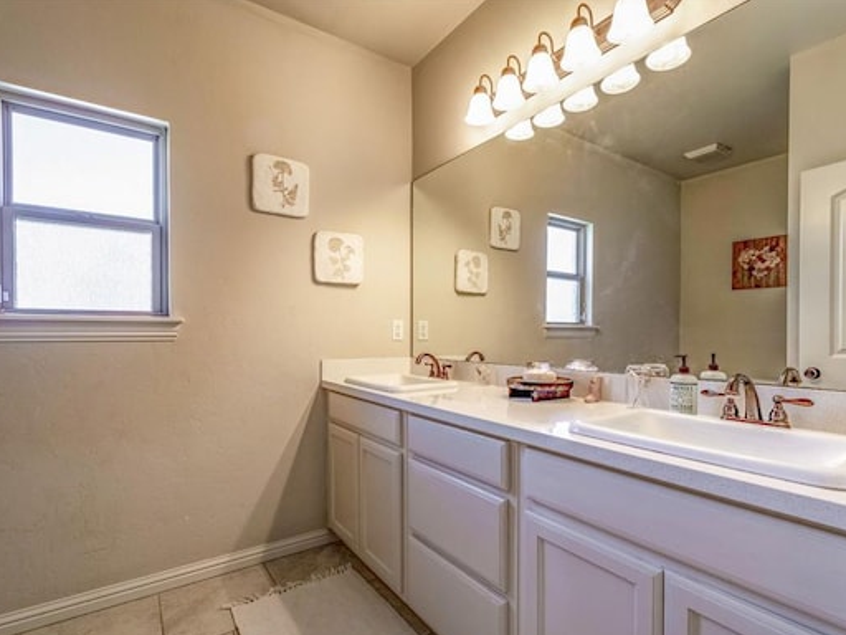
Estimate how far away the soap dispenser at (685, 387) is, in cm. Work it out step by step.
Opposite edges: (683, 354), (683, 413)
Actual span ≈ 17.3 cm
Span in the image = 413 − 354 = 59 px
Focal length ≈ 440 px
Distance = focal length × actual span ÷ span in the image = 440 × 17.3 ÷ 59 = 129.0 cm
